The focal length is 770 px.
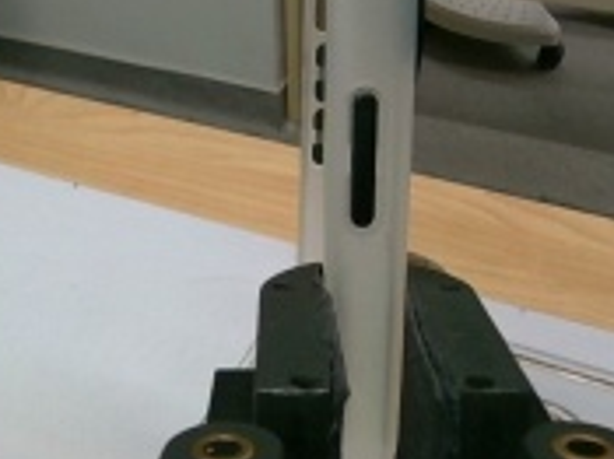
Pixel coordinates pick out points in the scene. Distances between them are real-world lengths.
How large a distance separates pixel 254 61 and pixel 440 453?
1.470 metres

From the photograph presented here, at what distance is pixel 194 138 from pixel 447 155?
1.103m

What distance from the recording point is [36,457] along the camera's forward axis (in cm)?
23.1

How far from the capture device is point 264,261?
0.994 feet

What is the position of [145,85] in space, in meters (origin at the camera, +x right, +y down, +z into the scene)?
(-0.331, -0.292, 1.579)

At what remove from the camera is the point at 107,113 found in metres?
0.433

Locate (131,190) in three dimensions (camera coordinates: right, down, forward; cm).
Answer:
(-8.6, -1.9, 37.6)

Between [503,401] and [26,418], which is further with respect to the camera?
[26,418]

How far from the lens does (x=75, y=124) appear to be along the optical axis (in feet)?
1.395

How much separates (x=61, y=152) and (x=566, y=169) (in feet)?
3.917

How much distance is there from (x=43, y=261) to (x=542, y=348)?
194 millimetres

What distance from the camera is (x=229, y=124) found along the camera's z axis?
1512 mm

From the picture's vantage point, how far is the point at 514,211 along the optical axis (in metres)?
0.361

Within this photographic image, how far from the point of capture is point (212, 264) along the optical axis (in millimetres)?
301

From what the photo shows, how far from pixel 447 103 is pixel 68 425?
146.1 cm

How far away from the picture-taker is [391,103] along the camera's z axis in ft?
0.241

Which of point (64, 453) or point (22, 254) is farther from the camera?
point (22, 254)

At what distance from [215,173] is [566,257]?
173 millimetres

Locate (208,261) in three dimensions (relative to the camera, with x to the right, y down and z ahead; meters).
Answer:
(-0.039, 0.013, 0.303)

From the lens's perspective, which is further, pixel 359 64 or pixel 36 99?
pixel 36 99

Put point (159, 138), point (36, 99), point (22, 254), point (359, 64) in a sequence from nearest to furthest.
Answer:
point (359, 64), point (22, 254), point (159, 138), point (36, 99)

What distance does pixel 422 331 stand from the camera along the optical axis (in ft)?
0.288

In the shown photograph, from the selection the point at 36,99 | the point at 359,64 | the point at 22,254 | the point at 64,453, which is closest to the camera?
the point at 359,64
